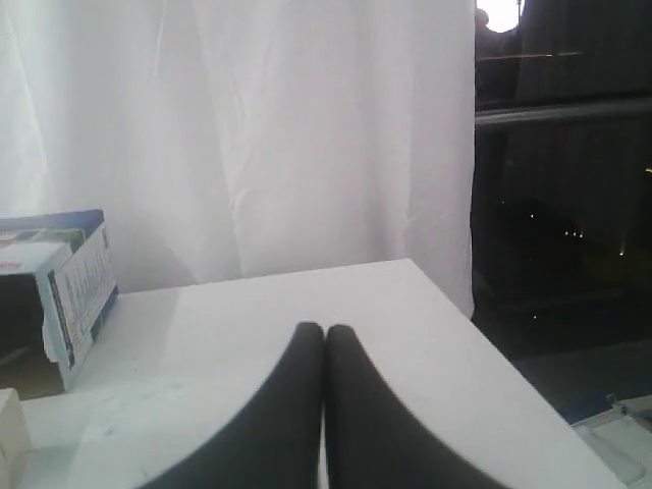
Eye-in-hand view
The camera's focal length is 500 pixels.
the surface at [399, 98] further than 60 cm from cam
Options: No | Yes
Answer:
Yes
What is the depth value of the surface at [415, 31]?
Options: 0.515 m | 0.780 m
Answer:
0.780 m
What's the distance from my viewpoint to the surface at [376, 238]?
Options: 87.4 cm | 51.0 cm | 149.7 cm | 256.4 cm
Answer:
87.4 cm
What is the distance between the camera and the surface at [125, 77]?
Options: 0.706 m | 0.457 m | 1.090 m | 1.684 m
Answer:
0.706 m
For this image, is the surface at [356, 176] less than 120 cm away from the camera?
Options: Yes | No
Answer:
Yes
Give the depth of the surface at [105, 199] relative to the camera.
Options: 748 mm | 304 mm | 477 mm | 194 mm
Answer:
748 mm
